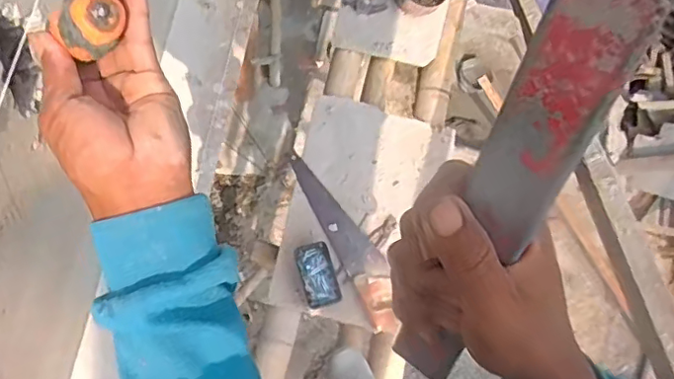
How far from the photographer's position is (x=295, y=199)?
1.36 m

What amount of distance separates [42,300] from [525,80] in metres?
0.43

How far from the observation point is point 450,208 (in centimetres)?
25.2

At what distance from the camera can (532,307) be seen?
0.26 metres

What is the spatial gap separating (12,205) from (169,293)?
0.645 ft

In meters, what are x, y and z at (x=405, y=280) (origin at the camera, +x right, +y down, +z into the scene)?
(0.034, 0.045, 0.288)

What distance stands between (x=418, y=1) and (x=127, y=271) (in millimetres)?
1341

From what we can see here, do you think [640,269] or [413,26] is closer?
[640,269]

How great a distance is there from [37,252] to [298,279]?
863 mm

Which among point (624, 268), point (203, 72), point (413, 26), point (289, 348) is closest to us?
point (203, 72)

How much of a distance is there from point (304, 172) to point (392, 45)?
44.2cm

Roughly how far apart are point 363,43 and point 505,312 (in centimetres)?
135.6

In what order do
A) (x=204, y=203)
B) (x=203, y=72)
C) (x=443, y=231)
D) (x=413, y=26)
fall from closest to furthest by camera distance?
(x=443, y=231)
(x=204, y=203)
(x=203, y=72)
(x=413, y=26)

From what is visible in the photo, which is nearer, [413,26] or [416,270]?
[416,270]

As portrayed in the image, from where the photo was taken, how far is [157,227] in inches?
11.67

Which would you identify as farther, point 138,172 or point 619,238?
point 619,238

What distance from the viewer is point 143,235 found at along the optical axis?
0.967 feet

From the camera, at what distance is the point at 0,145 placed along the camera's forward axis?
37.6cm

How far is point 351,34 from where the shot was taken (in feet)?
5.04

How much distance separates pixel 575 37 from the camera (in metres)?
0.20

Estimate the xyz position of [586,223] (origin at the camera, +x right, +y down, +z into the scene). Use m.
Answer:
(0.346, 0.046, 0.822)

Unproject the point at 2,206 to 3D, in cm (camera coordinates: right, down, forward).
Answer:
(-24.2, 1.3, 39.2)

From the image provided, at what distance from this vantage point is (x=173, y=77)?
654 millimetres
